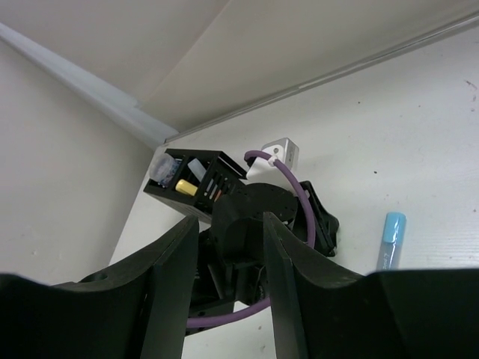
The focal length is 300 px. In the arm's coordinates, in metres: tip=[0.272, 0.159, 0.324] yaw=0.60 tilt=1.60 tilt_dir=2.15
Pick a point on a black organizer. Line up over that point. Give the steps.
Black organizer: at (225, 172)
Spot straight below the gripper: (401, 341)
Error right in the picture ≈ -0.173 m
Error up in the picture ≈ 0.278 m
Picture right, in the arm's axes = (cos(yaw), sin(yaw)) = (cos(0.60), sin(0.60)) = (0.825, 0.565)
Picture up, in the arm's axes = (-sin(yaw), cos(yaw)) = (-0.565, 0.825)
Move = error right · picture right + error up · picture up = -0.173 · (0.825, 0.565) + 0.278 · (-0.565, 0.825) = (-0.300, 0.132) m
Target = tip + move = (0.272, 0.159) + (-0.300, 0.132) = (-0.028, 0.291) m
Length of the move = √((-0.300)² + 0.132²) = 0.328 m
Lined up to begin with (within 0.02 m)? 0.328 ≥ 0.02, so no
